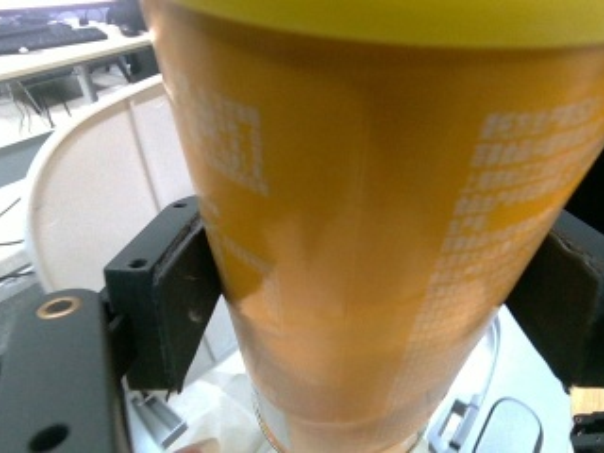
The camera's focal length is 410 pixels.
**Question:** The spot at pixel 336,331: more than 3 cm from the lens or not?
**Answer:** Yes

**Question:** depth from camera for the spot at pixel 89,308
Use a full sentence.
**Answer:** In this image, the depth of the spot at pixel 89,308 is roughly 7.2 cm.

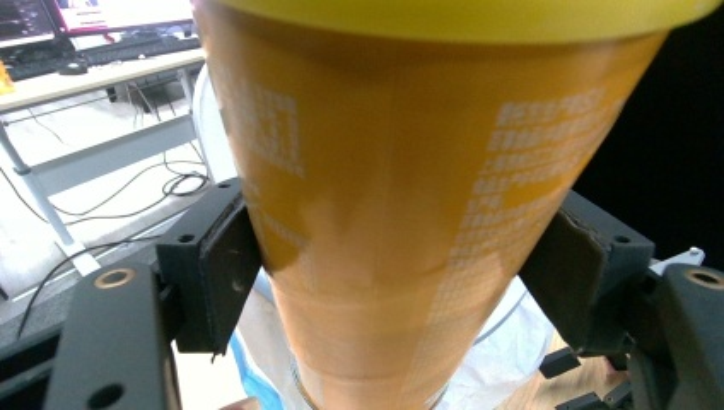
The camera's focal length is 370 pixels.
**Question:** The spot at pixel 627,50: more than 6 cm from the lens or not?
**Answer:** No

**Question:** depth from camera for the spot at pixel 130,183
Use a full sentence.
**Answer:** In this image, the depth of the spot at pixel 130,183 is roughly 200.4 cm.

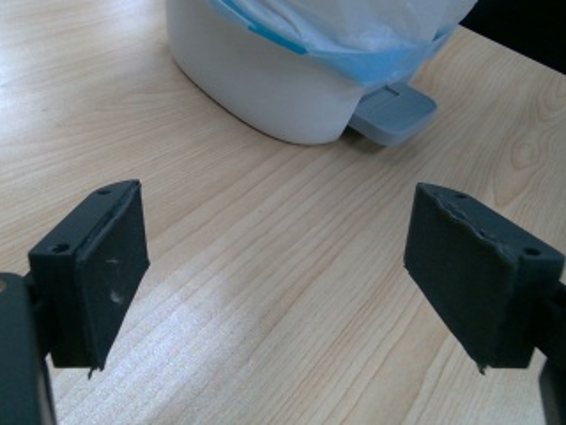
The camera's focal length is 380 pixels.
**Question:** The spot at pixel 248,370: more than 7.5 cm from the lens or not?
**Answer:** Yes

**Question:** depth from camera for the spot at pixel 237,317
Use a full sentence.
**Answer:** In this image, the depth of the spot at pixel 237,317 is roughly 17.6 cm.

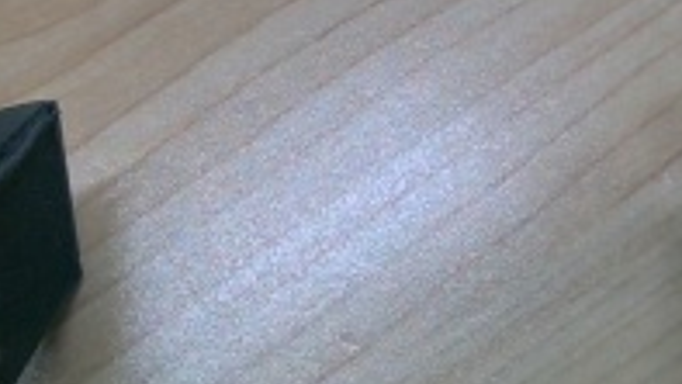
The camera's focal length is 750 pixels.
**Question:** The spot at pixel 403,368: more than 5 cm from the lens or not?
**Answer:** Yes

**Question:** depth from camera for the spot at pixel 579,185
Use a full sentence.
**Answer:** In this image, the depth of the spot at pixel 579,185 is roughly 10.4 cm.

